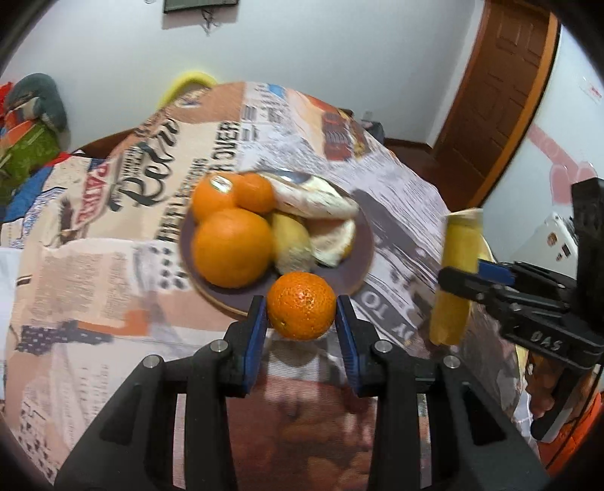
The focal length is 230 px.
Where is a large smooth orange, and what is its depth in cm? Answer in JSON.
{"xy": [232, 247], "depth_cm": 15.2}
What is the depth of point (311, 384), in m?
0.144
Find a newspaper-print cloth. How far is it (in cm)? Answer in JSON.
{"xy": [113, 234], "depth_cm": 18.5}
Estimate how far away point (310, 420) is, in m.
0.124
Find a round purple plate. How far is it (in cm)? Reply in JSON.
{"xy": [355, 272], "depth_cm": 20.3}
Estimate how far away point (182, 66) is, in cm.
86.6
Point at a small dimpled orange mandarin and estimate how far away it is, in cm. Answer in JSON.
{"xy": [302, 310], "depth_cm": 10.4}
